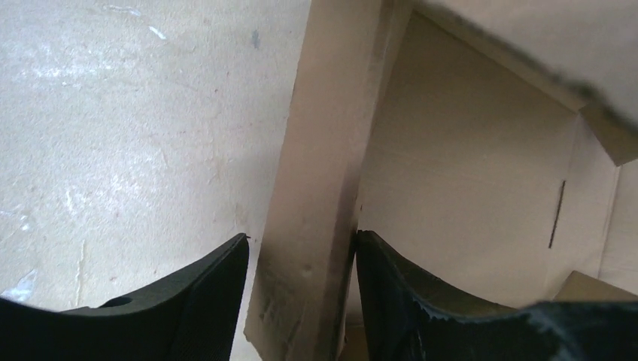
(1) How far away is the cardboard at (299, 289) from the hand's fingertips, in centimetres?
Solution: 3.2 cm
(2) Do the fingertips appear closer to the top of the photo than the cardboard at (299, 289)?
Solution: yes
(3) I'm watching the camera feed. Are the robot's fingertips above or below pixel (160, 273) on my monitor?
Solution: above
